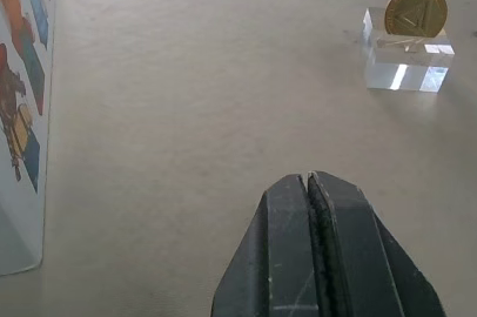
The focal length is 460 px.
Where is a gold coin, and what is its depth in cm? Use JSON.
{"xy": [416, 11], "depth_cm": 19.7}
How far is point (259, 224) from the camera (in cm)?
7.6
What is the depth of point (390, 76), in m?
0.192
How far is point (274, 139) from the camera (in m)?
0.172
